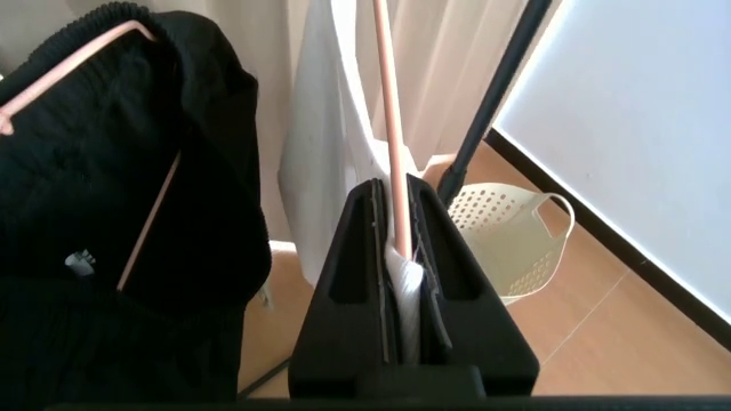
Calculate the distance from the spot at (25, 240) to the spot at (587, 42). Report lengths in centimeters. No need to be exact. Answer in JSON. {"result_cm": 136}
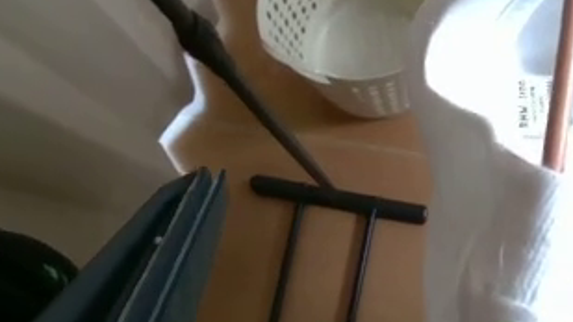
Calculate the distance from the spot at (284, 208) to the spot at (0, 39). Report lengths in centimeters. No need to be exact. Answer in JSON. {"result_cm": 63}
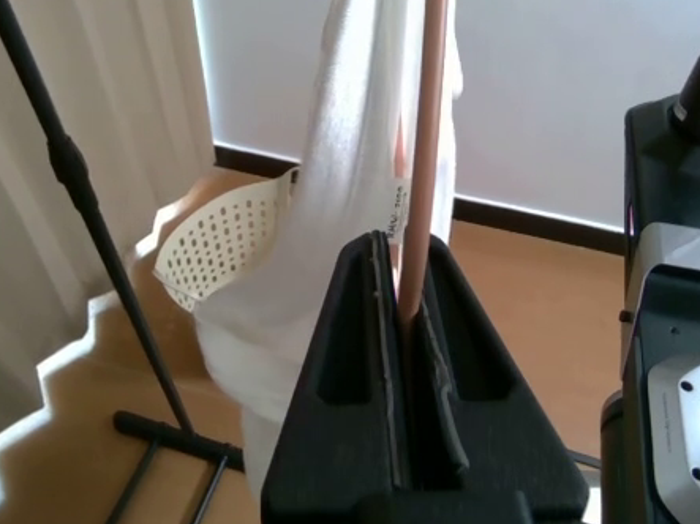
Calculate the distance from the spot at (29, 479) to the spot at (49, 486). Report lengths in centimeters. No need to be exact. Answer in JSON. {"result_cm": 5}
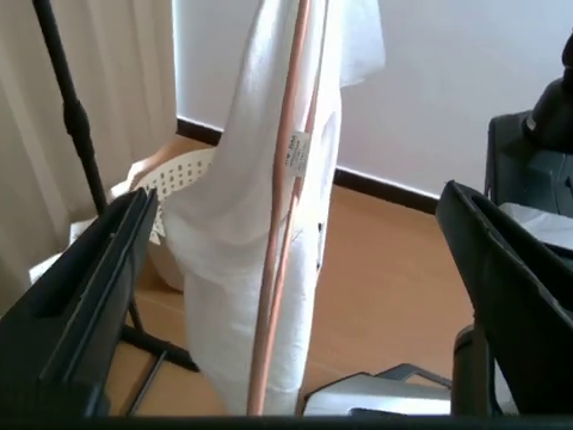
Calculate the distance from the spot at (467, 378) to the spot at (19, 226). Report lengths in centimeters. No need to be exact. Answer in JSON. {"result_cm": 113}
